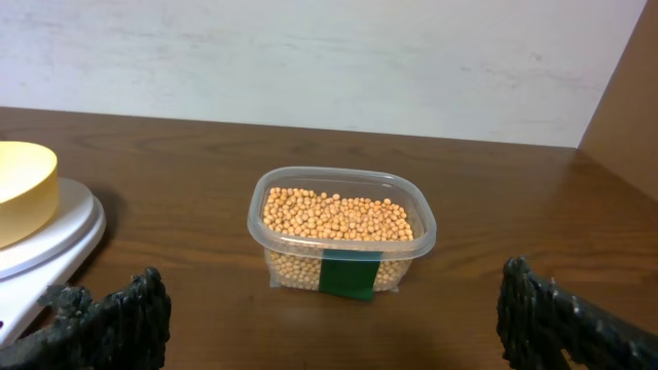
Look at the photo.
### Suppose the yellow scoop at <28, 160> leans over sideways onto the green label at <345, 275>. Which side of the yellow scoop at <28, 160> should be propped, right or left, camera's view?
Right

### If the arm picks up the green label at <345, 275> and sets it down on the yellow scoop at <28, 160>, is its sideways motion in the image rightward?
No

